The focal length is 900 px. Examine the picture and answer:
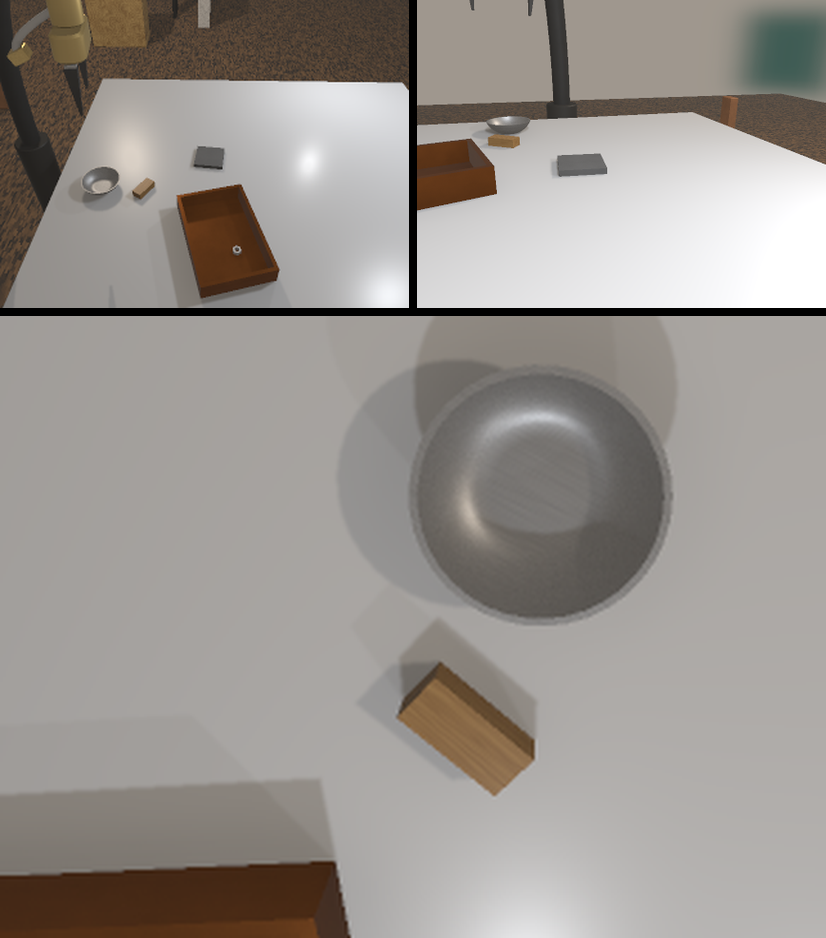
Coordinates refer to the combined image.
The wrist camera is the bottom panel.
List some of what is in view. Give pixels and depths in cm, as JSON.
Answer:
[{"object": "block", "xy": [467, 728], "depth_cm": 36.8}, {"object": "bowl", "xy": [541, 496], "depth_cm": 34.1}]

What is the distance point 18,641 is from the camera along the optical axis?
403 millimetres

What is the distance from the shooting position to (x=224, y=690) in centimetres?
39.7

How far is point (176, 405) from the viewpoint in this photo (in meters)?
0.35

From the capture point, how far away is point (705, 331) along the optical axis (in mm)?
315

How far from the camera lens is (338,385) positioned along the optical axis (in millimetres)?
342

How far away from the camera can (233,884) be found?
1.368 feet

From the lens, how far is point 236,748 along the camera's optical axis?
408 mm

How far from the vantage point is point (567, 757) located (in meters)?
0.39

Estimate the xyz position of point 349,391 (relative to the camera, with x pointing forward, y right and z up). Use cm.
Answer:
(34.2, -2.3, 8.7)
